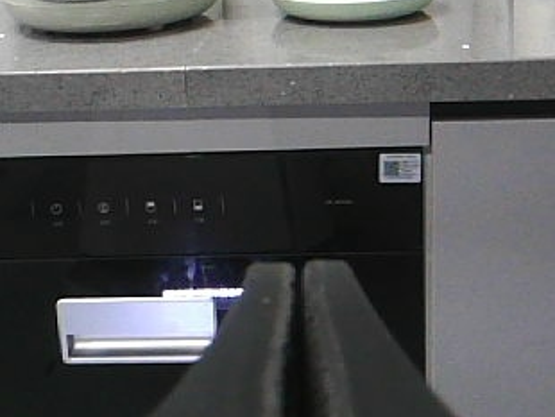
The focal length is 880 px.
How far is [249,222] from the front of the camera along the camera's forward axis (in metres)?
0.920

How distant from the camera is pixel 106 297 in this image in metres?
0.956

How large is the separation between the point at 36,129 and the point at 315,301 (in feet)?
2.580

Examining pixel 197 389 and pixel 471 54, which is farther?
pixel 471 54

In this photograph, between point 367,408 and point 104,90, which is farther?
point 104,90

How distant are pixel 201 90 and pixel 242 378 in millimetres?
742

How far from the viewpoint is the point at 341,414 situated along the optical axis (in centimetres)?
8.5

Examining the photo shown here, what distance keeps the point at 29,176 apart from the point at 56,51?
0.426 ft

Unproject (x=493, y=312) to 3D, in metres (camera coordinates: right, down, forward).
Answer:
(0.214, 0.102, 0.898)

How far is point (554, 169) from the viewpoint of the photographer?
0.833 metres

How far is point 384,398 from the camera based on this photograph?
8.6cm

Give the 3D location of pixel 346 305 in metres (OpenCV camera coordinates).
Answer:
(0.008, 0.012, 0.110)

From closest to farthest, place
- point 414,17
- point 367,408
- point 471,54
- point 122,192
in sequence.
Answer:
1. point 367,408
2. point 471,54
3. point 122,192
4. point 414,17

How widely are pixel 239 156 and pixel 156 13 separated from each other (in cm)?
18.1

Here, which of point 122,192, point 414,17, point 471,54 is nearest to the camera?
point 471,54

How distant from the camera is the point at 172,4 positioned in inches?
36.47

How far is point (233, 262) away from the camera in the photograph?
0.936 metres

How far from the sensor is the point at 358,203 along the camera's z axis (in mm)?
907

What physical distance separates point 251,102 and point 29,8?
0.860ft

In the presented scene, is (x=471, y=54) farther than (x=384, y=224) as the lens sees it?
No

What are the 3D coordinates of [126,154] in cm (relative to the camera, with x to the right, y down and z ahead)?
(-14.6, -5.2, 86.2)

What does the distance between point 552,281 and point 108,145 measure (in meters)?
0.452

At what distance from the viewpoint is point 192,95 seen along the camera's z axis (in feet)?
2.692
